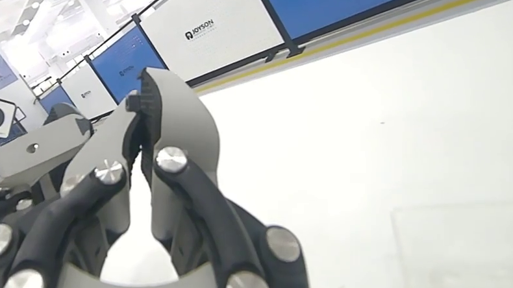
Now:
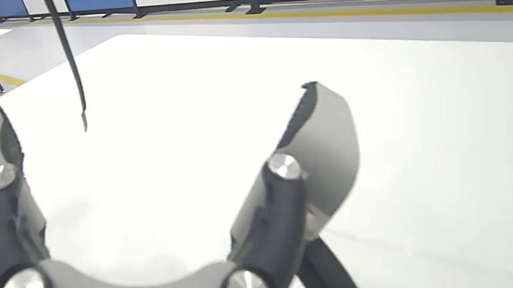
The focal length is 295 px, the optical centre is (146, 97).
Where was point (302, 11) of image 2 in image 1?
[345, 37]
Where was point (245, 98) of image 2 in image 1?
[294, 121]
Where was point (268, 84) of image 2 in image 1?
[313, 101]
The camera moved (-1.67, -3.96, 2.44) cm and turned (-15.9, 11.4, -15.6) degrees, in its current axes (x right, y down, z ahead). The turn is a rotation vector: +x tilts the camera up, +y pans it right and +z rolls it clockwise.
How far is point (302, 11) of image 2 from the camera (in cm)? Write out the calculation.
Match in image 1: (345, 37)
Lens distortion: small
With the camera's turn undone = (345, 37) rotated by (15.9, -11.4, 15.6) degrees = (298, 6)
Shift in y = 6 - 11 = -5 px, too small to triangulate
Depth by eye ≈ 212.0 cm
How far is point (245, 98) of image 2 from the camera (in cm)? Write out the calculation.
Match in image 1: (294, 121)
Lens distortion: small
With the camera's turn undone = (294, 121) rotated by (15.9, -11.4, 15.6) degrees = (227, 69)
Shift in y = 69 - 98 = -29 px
Pixels from centre = 69 - 97 = -28 px
Depth = (focal length · move down - pixels from centre · move ahead) / shift = (295 · (-3.96) - (-28) · 2.44) / (-29) = (-1168.2 - (-68.32)) / (-29) = -1099.88 / (-29) = 37.9 cm
